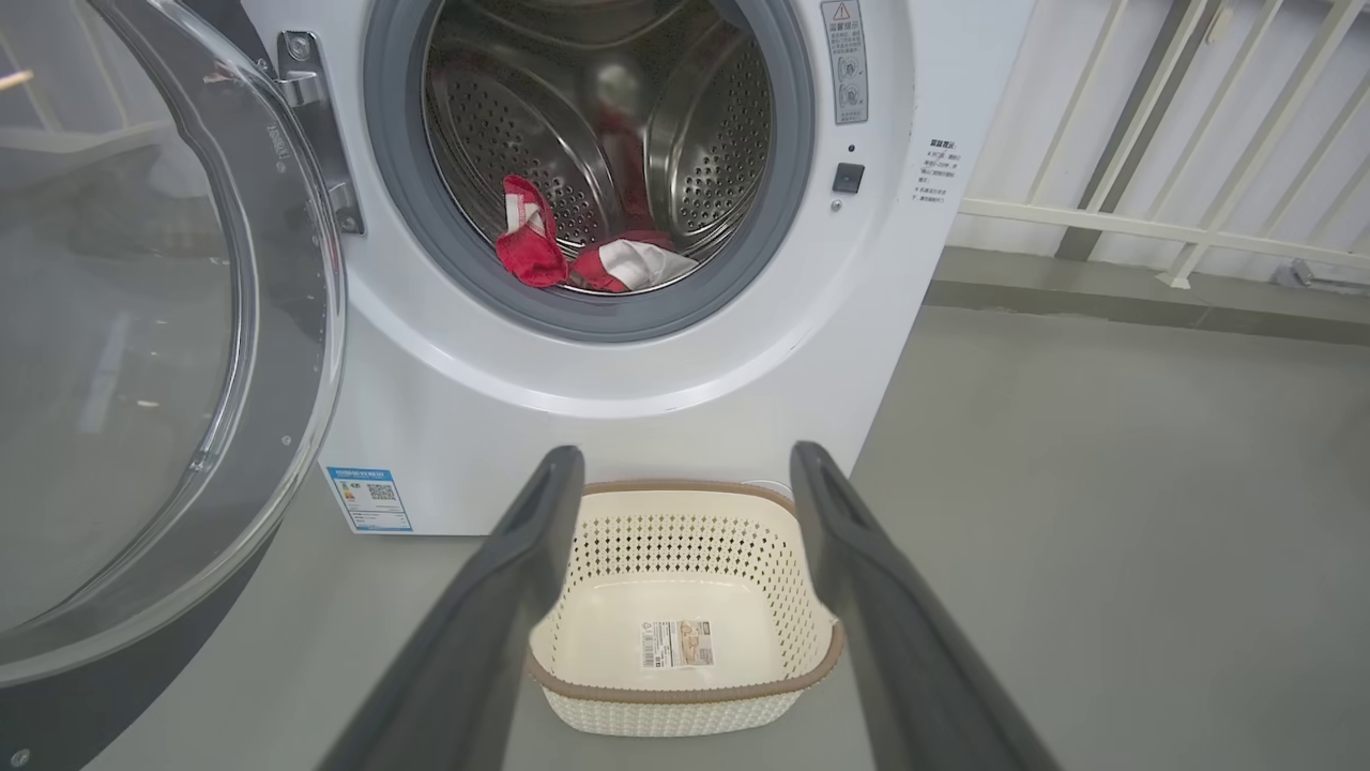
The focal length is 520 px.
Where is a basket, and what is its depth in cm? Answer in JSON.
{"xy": [687, 638], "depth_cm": 56.9}
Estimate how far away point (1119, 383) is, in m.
1.063
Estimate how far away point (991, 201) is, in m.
1.315
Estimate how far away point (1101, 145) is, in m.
1.277
